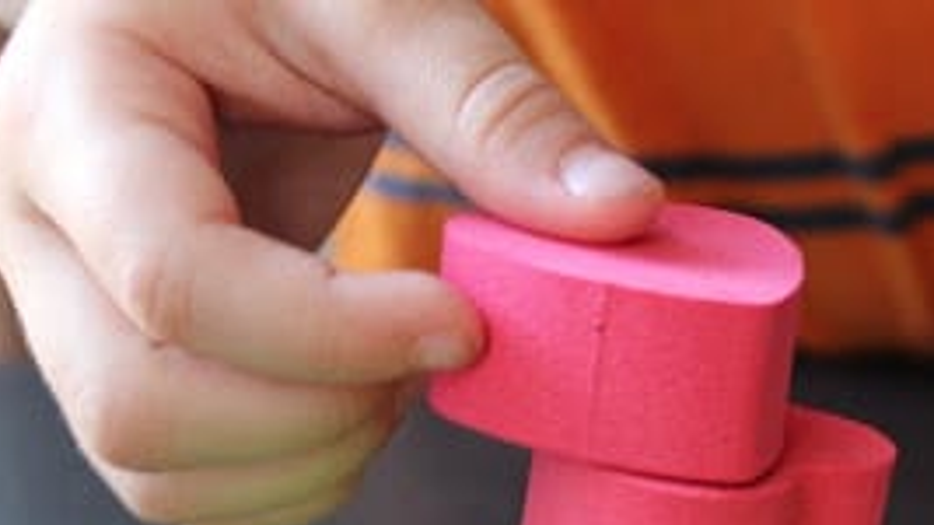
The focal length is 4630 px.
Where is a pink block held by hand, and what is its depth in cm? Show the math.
Position in the image: (631, 344)
Opposite edges: (435, 379), (792, 355)
Span in pixels = sqrt((792 - 435)**2 + (379 - 355)**2) = 358 px
Real span ~ 3.6 cm
Distance = focal length * real span / span in pixels = 4630 * 3.6 / 358 = 46.6 cm
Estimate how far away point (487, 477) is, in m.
0.618
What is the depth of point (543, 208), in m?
0.468
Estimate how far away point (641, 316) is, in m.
0.455
